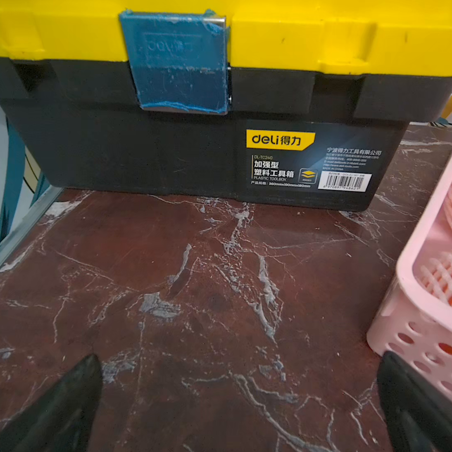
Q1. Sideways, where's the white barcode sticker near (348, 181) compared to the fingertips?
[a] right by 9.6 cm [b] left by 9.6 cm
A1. [a] right by 9.6 cm

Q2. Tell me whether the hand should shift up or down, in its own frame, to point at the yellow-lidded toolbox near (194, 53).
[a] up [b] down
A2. [a] up

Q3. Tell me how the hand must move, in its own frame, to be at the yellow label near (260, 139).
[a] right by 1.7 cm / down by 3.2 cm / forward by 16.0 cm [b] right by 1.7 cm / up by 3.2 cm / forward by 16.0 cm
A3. [b] right by 1.7 cm / up by 3.2 cm / forward by 16.0 cm

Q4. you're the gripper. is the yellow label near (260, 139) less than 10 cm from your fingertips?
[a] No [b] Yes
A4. [a] No

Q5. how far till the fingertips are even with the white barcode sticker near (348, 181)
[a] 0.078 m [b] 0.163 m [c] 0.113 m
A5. [b] 0.163 m

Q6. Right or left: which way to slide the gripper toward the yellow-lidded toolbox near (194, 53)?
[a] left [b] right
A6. [a] left

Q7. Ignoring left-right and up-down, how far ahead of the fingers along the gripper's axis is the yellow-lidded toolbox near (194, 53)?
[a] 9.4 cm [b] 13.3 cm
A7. [b] 13.3 cm

